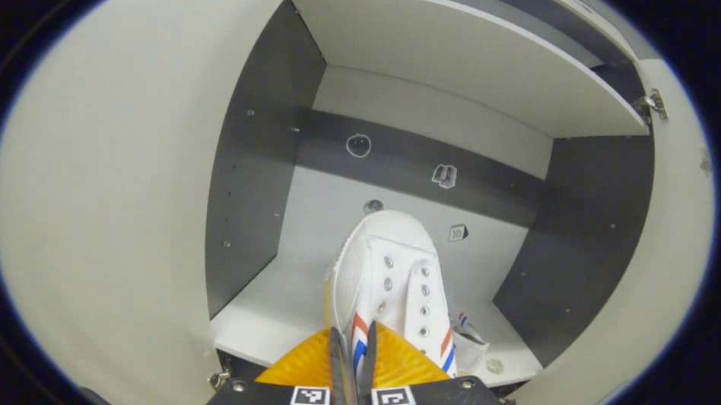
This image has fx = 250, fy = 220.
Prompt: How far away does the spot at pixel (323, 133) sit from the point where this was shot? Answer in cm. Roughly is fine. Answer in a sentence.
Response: The distance from the camera to the spot at pixel (323, 133) is 27 centimetres.

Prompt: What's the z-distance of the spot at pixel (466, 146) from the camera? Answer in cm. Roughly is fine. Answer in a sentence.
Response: The distance between the lens and the spot at pixel (466, 146) is 28 centimetres.

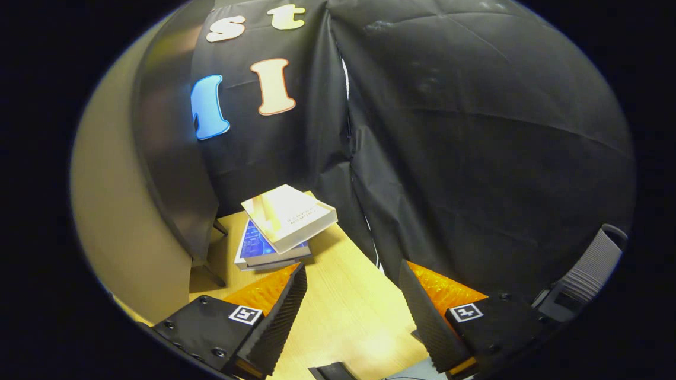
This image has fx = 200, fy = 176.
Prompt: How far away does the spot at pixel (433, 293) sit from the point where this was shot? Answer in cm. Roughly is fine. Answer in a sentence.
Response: The distance from the camera to the spot at pixel (433, 293) is 8 centimetres.

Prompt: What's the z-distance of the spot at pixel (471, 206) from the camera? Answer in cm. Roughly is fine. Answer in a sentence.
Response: The distance between the lens and the spot at pixel (471, 206) is 46 centimetres.

